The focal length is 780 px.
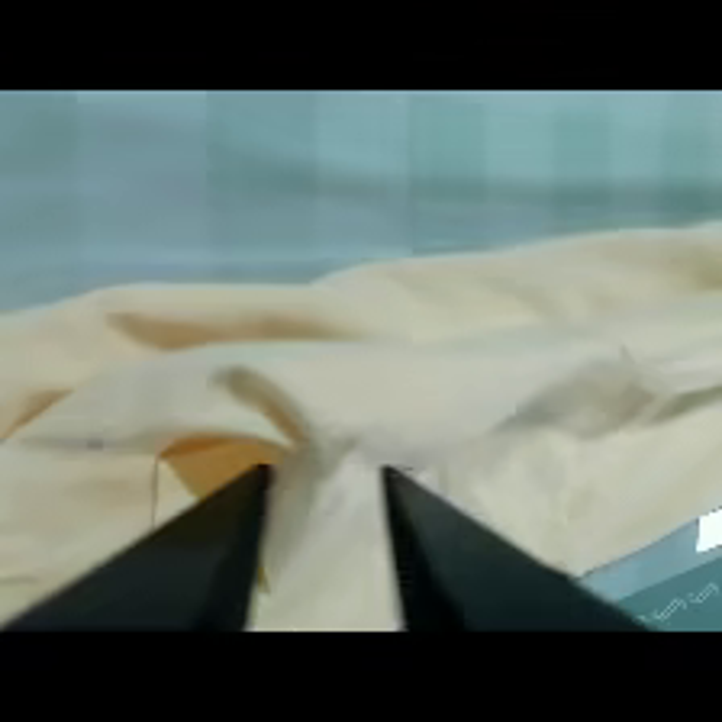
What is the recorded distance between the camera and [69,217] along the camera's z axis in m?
0.213

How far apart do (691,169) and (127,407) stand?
0.981 ft

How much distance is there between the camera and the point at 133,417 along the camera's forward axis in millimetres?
231

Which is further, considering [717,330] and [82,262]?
[717,330]

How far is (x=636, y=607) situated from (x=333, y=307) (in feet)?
0.821

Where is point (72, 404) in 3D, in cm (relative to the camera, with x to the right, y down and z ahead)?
(-7.5, 0.9, 22.0)

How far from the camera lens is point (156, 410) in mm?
235

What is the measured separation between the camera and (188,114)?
0.230 m

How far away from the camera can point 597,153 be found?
33.6cm

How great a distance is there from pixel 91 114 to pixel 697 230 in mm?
300

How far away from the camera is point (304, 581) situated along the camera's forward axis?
276 mm

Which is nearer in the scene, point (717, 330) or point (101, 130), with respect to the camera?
point (101, 130)

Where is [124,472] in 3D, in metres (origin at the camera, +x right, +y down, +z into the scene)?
(-0.063, 0.029, 0.231)

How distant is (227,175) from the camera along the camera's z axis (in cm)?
23.9

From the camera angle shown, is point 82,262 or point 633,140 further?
point 633,140

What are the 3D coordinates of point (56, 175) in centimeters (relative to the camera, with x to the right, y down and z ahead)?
(-7.6, -5.4, 21.0)

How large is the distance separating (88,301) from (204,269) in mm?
37

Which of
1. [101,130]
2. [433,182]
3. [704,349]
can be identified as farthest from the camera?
[704,349]

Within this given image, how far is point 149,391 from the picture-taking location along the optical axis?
234 millimetres

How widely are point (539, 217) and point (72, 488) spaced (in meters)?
0.212

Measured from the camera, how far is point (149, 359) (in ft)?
0.775

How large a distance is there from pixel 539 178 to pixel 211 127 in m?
0.148

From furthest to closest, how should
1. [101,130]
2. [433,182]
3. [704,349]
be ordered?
[704,349] → [433,182] → [101,130]
